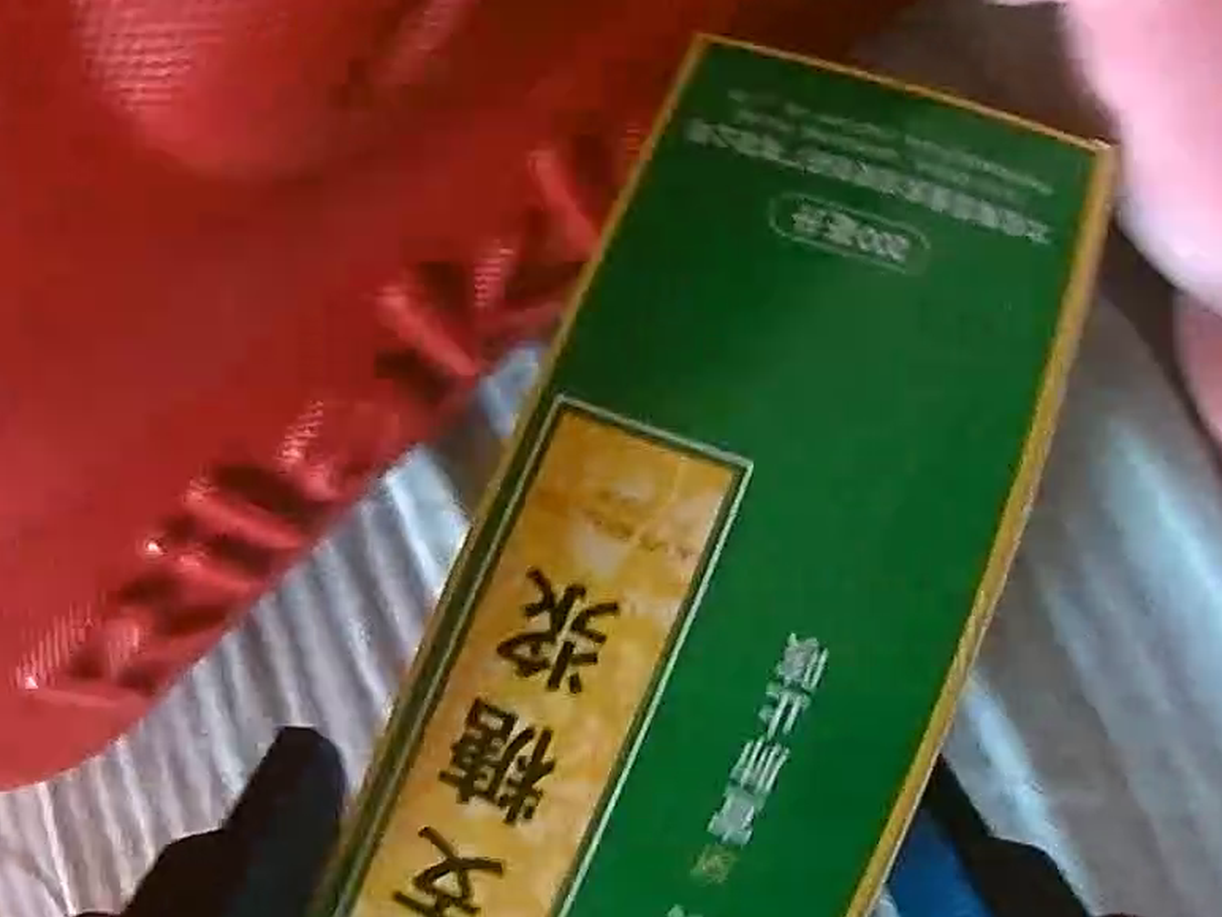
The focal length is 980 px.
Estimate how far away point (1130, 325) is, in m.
0.128
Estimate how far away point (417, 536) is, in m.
0.155
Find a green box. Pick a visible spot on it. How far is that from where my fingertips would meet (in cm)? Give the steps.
Where the fingertips would meet: at (589, 738), depth ≈ 13.1 cm
Green box: at (659, 743), depth ≈ 8.5 cm
Forward = object depth - fingertip depth = 8.5 - 13.1 = -4.6 cm
Right of the fingertips ≈ 0.6 cm
Down from the fingertips ≈ -1.2 cm
Straight-line distance = √(forward² + right² + down²) = √((-4.6)² + 0.6² + (-1.2)²) = 4.8 cm
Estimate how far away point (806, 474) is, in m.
0.088
